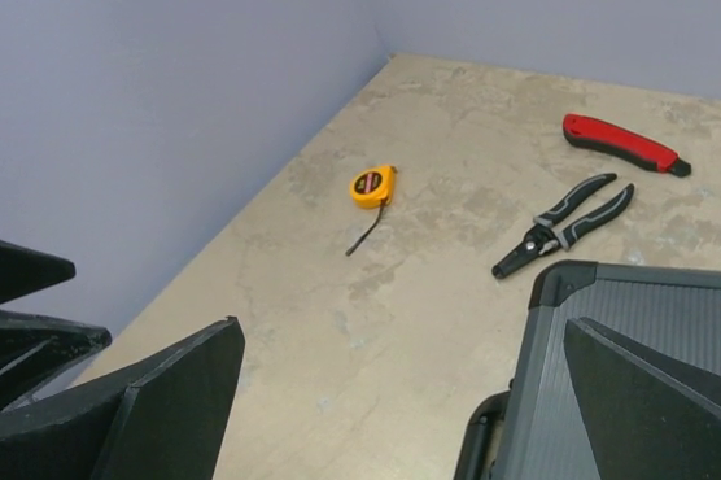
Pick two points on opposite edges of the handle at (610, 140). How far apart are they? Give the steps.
True span: about 14.8 cm
Opposite edges: (563, 125), (690, 166)
Span in the image = sqrt((690 - 563)^2 + (166 - 125)^2) = 133 px
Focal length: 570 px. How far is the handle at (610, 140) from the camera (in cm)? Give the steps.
Distance = focal length * true span / span in the image = 570 * 14.8 / 133 = 63.4 cm
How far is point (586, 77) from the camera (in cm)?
75.5
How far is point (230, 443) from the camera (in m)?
0.572
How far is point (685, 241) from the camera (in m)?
0.541
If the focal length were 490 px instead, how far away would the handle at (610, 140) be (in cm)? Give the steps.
Distance = focal length * true span / span in the image = 490 * 14.8 / 133 = 54.5 cm
